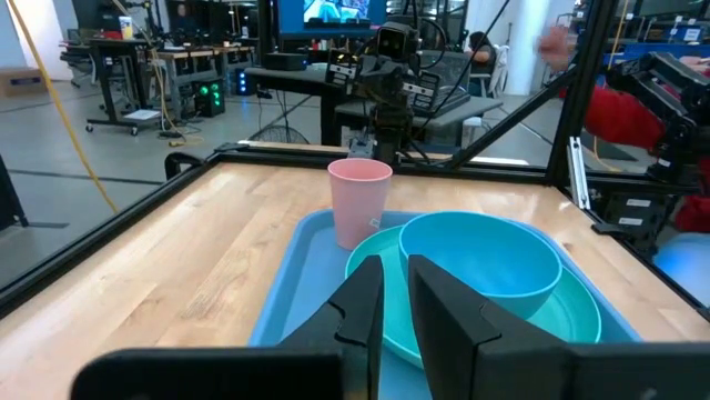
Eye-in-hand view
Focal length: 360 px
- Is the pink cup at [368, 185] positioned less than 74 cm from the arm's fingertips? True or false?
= True
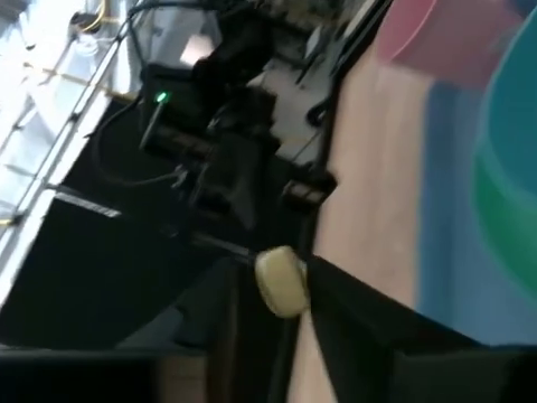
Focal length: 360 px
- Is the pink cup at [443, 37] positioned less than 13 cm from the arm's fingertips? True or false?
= False
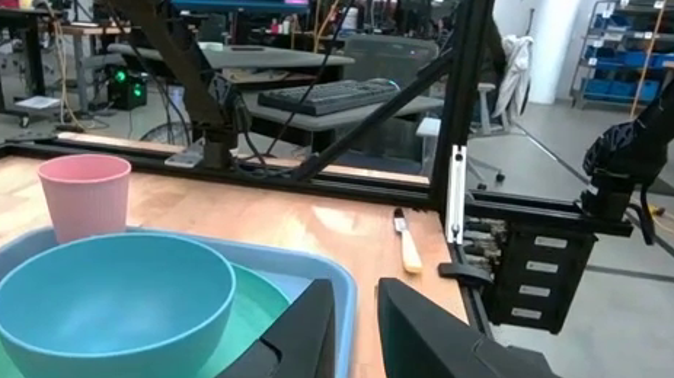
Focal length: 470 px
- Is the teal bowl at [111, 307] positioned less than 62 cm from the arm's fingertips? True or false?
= True
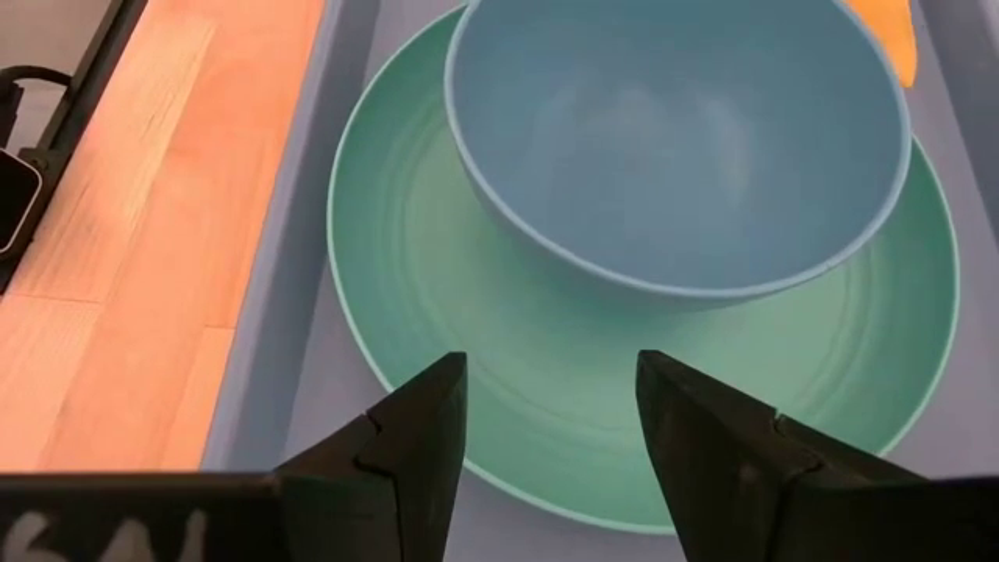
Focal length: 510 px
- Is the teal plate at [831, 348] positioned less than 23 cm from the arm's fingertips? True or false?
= True
